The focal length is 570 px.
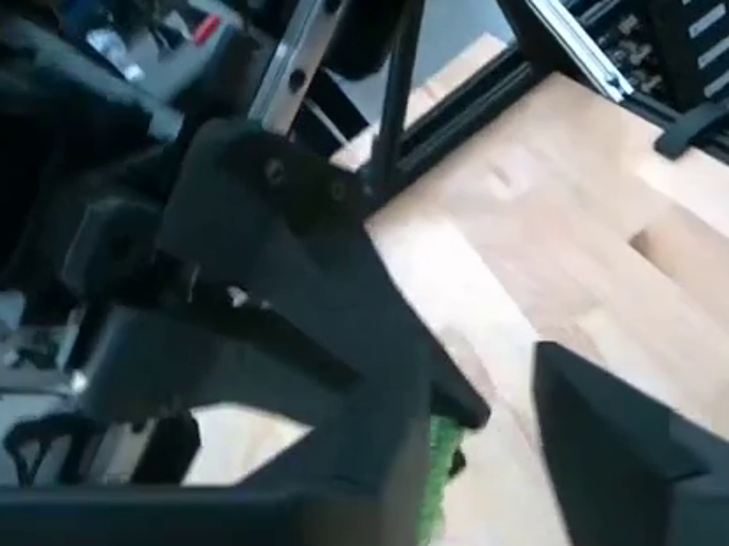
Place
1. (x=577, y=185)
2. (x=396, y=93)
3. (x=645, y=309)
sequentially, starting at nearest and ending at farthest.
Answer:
1. (x=645, y=309)
2. (x=577, y=185)
3. (x=396, y=93)

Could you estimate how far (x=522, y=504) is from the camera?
1.102 ft

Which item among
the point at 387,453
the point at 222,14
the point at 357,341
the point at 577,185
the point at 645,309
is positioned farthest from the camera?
the point at 577,185

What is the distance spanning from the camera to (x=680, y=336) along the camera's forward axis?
0.332m

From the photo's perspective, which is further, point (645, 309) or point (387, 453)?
point (645, 309)

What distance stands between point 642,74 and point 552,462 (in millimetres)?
644

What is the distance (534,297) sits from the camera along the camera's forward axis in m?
0.420

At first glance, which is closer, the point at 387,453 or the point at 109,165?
the point at 387,453

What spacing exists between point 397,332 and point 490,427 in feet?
0.955

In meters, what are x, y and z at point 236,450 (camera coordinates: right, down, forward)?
(-0.114, 0.160, 0.529)

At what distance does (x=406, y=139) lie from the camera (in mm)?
640

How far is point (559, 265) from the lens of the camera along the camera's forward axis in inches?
16.68

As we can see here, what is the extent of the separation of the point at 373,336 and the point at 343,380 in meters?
0.019

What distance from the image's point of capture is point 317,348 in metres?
0.129

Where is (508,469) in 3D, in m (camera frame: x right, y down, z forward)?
(0.092, 0.125, 0.354)

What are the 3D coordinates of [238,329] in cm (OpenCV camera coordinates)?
(-2.8, 1.2, 13.0)

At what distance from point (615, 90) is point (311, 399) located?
1.572 ft

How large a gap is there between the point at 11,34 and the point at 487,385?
34.3 cm

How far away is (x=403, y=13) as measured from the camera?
15.9cm

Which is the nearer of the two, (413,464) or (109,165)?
(413,464)

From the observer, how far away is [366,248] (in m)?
0.132

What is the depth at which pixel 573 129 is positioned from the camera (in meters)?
0.506

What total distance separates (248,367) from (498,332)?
1.049ft
